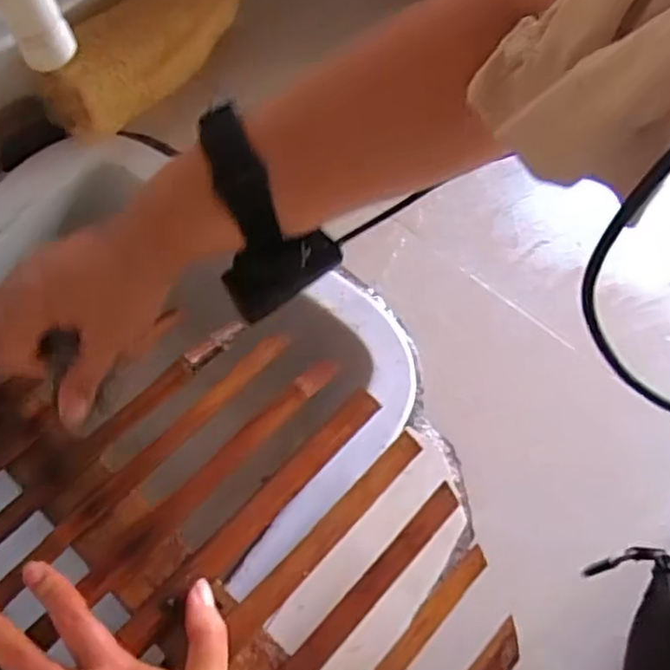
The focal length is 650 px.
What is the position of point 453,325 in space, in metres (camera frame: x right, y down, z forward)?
(0.090, -0.008, 0.517)

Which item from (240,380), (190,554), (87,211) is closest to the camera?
(190,554)

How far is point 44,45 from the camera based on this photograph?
8.23 inches

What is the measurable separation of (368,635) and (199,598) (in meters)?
0.098

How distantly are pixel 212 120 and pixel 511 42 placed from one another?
0.148m

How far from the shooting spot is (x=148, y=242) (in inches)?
13.59

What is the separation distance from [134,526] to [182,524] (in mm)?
28

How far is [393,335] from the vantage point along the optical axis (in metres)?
0.491

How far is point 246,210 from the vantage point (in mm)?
346

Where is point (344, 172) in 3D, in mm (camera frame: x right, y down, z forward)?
(4, -84, 339)

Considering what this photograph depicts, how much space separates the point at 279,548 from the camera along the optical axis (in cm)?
41.1

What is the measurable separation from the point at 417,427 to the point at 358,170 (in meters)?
0.205

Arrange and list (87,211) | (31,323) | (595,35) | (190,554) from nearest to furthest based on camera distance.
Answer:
(595,35) < (31,323) < (190,554) < (87,211)

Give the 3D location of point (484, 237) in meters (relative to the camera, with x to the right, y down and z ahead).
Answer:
(0.123, -0.083, 0.563)

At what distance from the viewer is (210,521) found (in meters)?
0.390

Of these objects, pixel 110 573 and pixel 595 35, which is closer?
pixel 595 35

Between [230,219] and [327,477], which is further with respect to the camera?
[327,477]

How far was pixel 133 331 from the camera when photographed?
356 millimetres

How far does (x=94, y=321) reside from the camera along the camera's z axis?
0.348 m

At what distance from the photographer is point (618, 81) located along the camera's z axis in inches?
9.47

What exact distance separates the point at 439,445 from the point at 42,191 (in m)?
0.347

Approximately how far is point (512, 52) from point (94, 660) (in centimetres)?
35.1

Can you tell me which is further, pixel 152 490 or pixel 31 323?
pixel 152 490
